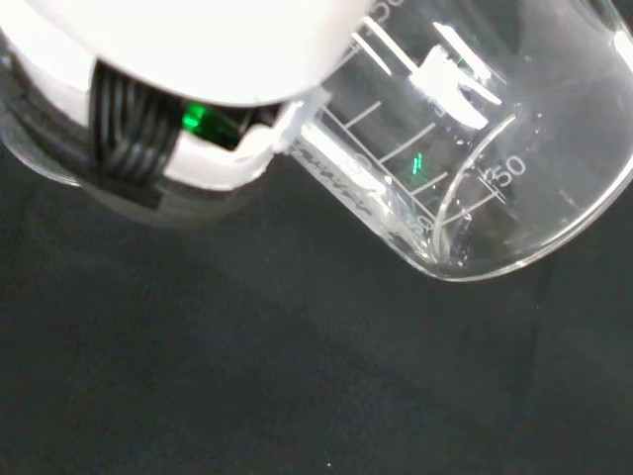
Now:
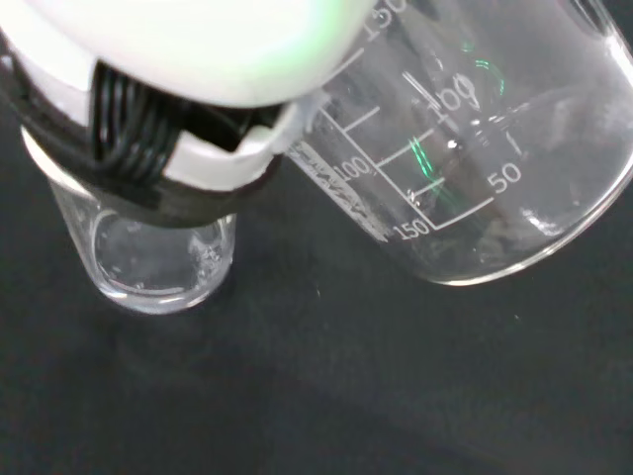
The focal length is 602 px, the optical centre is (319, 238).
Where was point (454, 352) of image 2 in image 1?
[388, 273]
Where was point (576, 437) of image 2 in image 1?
[480, 363]
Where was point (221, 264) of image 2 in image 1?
hidden
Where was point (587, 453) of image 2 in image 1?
[487, 378]
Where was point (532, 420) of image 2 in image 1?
[446, 344]
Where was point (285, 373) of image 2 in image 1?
[222, 277]
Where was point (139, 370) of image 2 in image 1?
[58, 255]
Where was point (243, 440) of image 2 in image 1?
[172, 343]
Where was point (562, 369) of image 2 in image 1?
[478, 299]
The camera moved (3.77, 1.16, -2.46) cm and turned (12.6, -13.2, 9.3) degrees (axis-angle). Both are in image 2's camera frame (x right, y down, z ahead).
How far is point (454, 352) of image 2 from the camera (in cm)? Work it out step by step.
In image 1: (388, 273)
Lens distortion: small
Corrected for the turn = (388, 273) rotated by (-12.6, 13.2, -9.3) degrees = (557, 391)
Parallax in x = 557 − 454 = 103 px
Pixels from centre = 557 − 319 = 238 px
Depth = (focal length × move right − pixels from centre × move ahead) / parallax = (602 × 3.77 − 238 × (-2.46)) / 103 = (2269.54 − (-585.48)) / 103 = 2855.02 / 103 = 27.7 cm
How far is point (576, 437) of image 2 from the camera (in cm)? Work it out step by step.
In image 1: (480, 363)
Lens distortion: small
Corrected for the turn = (480, 363) rotated by (-12.6, 13.2, -9.3) degrees = (695, 485)
Parallax in x = 695 − 576 = 119 px
Pixels from centre = 695 − 319 = 376 px
Depth = (focal length × move right − pixels from centre × move ahead) / parallax = (602 × 3.77 − 376 × (-2.46)) / 119 = (2269.54 − (-924.96)) / 119 = 3194.5 / 119 = 26.8 cm
